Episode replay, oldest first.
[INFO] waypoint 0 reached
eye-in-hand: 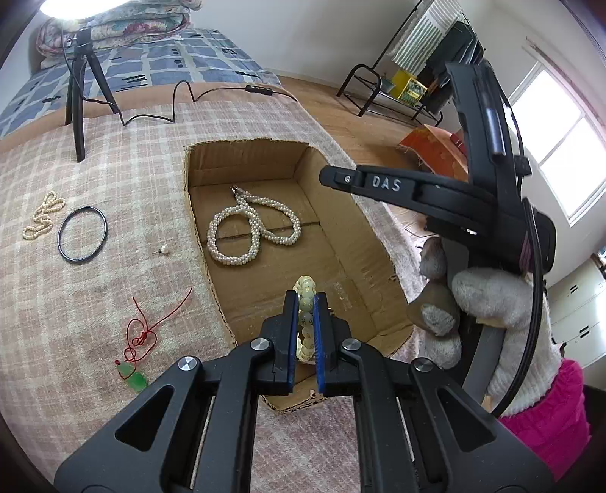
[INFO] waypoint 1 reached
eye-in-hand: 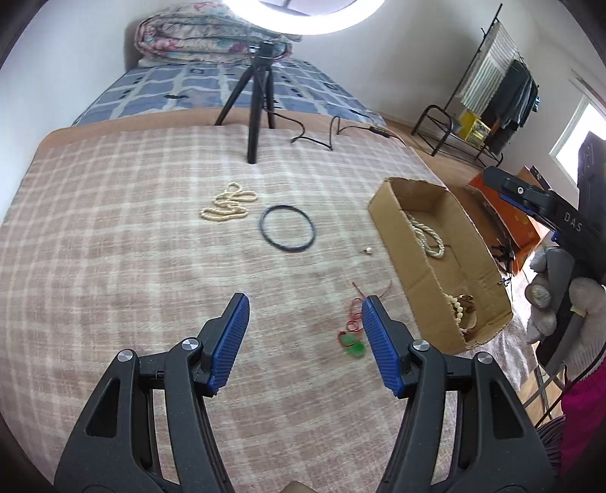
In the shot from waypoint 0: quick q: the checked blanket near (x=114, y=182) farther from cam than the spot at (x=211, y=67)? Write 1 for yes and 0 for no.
0
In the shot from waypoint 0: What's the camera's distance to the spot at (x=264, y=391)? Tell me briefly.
Relative to the camera, the spot at (x=264, y=391) sits at a depth of 6.7 centimeters.
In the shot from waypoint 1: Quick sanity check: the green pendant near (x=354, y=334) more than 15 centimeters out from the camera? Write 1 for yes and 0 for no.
1
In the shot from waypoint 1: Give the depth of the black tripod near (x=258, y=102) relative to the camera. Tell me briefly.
The black tripod near (x=258, y=102) has a depth from the camera of 31.7 centimeters.
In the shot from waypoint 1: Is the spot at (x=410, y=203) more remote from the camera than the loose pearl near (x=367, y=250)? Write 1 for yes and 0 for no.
1
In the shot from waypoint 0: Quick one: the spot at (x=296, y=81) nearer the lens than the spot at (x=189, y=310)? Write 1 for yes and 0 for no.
0
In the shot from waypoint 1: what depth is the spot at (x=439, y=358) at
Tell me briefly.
The spot at (x=439, y=358) has a depth from the camera of 6.4 centimeters.
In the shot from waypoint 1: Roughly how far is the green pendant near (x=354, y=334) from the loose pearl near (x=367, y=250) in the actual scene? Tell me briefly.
distance from the green pendant near (x=354, y=334) to the loose pearl near (x=367, y=250) is roughly 11.5 centimeters
